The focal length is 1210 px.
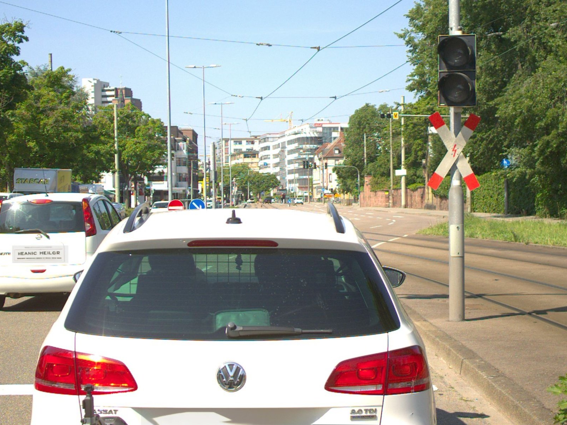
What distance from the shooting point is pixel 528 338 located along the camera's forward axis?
37.3 feet

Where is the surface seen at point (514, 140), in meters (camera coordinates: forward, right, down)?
(58.89, 11.15, -3.48)

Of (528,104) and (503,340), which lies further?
(528,104)

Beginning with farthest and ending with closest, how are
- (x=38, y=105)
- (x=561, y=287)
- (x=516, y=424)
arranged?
(x=38, y=105)
(x=561, y=287)
(x=516, y=424)

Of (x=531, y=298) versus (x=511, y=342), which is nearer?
(x=511, y=342)

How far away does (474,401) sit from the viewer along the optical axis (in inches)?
348

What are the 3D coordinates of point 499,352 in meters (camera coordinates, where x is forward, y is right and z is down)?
(10.37, 1.84, 1.19)

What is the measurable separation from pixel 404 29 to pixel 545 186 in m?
11.2

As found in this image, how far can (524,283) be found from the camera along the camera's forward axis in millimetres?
18370

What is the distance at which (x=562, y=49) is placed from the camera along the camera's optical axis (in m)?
54.8

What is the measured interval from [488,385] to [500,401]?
0.53m

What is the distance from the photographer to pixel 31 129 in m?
64.3

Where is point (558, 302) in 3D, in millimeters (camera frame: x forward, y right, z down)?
(15076, 3405, 1103)

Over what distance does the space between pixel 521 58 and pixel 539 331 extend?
45.5 metres

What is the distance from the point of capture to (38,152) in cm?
6364

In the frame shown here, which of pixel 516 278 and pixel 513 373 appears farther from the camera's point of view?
pixel 516 278

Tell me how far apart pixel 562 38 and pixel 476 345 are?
45.1 m

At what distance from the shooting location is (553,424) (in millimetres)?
7388

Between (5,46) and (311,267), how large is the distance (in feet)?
169

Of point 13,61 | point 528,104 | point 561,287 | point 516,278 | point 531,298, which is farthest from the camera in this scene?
point 13,61

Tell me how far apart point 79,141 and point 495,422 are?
6721cm

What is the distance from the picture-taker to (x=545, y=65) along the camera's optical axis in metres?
54.8

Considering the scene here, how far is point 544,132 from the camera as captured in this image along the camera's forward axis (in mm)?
60328
